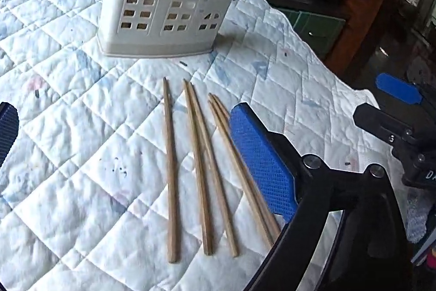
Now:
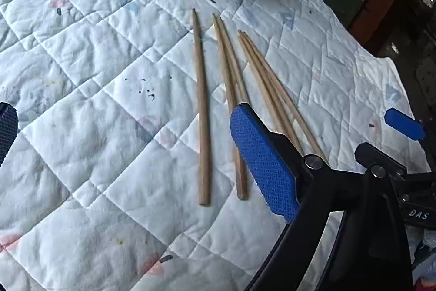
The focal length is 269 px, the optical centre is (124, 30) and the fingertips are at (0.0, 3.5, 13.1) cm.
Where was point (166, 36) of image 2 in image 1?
[138, 111]
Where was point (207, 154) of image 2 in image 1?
[176, 219]
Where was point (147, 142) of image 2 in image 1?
[121, 213]
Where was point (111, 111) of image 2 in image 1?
[88, 190]
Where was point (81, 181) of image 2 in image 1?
[67, 248]
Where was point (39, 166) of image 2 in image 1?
[31, 239]
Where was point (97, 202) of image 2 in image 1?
[81, 264]
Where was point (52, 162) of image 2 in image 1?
[42, 235]
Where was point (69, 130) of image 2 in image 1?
[53, 208]
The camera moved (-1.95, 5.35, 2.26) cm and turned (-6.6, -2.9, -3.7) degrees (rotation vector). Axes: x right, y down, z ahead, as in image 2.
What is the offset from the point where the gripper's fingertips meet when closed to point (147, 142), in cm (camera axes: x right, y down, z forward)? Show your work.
Match in image 1: (121, 213)
Lens distortion: too large to triangulate
Estimated depth ≈ 19.3 cm
Right of the camera ≈ 1.8 cm
Down from the camera ≈ 8.6 cm
From the fingertips = (right, down, depth) − fingertips = (1.8, 8.6, 19.3) − (0.0, 3.5, 13.1) = (1.8, 5.1, 6.2) cm
Between the fingers? no
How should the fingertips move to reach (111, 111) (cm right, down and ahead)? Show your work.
Match in image 1: (88, 190)
Lens distortion: too large to triangulate
Estimated depth ≈ 20.8 cm
Right of the camera ≈ -1.0 cm
Down from the camera ≈ 6.5 cm
From the fingertips = (right, down, depth) − fingertips = (-1.0, 6.5, 20.8) − (0.0, 3.5, 13.1) = (-1.0, 3.0, 7.7) cm
Between the fingers? no
